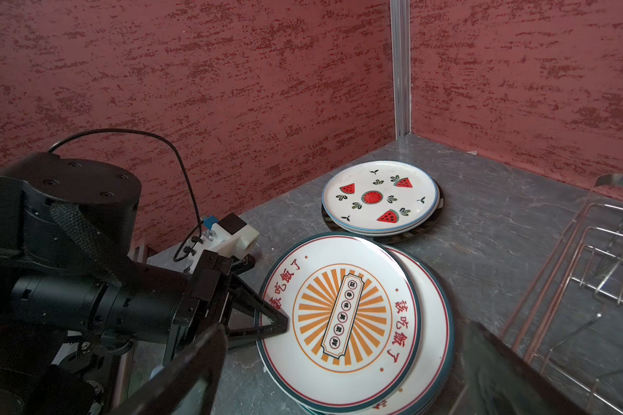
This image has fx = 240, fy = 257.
Input: How far to the left or right of where the gripper is pointing is the dish rack at (597, 325)? (Unit: millimetres) A rough figure will do. Just the number. Positive means left.
Output: -275
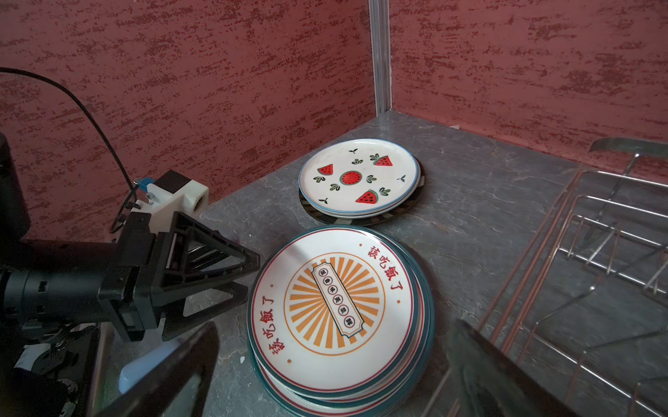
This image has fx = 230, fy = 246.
Input: How far to the left or right of where the gripper is pointing is the dish rack at (576, 317)? (Unit: millimetres) A rough figure will do. Just the number. Count left as positive.
Output: -245
